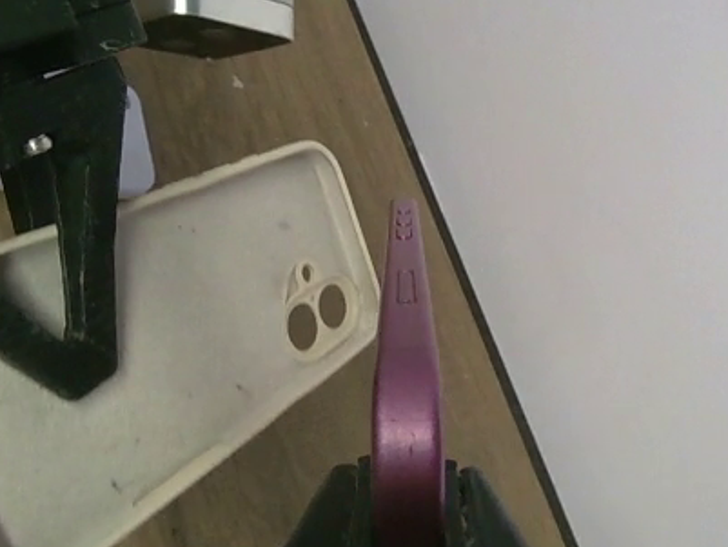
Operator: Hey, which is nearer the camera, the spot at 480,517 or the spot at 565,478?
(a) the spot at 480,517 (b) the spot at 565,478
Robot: a
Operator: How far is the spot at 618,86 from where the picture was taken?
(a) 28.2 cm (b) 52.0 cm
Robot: b
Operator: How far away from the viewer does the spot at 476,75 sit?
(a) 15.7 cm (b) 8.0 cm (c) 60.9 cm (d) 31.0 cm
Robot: c
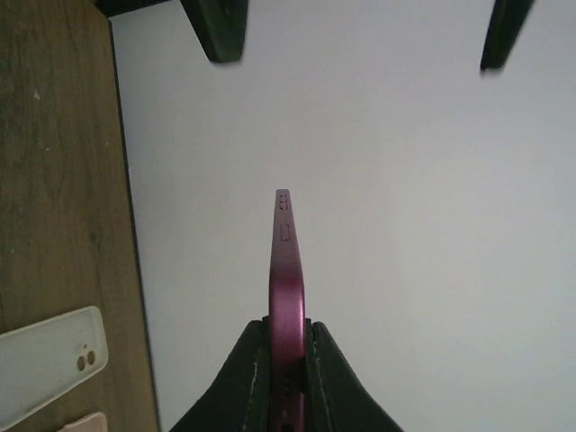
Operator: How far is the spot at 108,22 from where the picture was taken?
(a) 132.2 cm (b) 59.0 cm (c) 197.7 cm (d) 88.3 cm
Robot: b
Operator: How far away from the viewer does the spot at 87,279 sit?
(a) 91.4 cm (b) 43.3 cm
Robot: b
